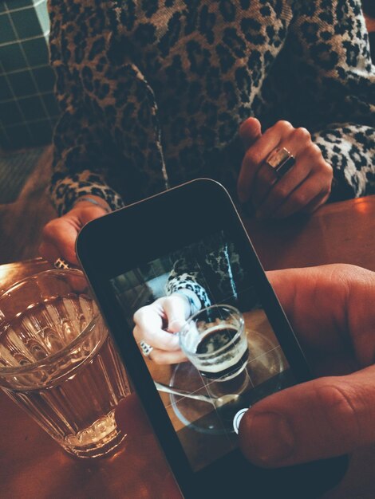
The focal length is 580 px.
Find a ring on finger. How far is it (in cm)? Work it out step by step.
Location: (280, 161)
Endpoints: (278, 178), (282, 147)
Size in the image = √((282 - 278)² + (178 - 147)²) = 31 px
Real size ≈ 2.6 cm
Distance from the camera = focal length · real size / size in the image = 580 · 2.6 / 31 = 48.6 cm
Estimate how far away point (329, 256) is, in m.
0.421
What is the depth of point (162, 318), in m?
0.320
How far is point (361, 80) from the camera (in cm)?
55.5
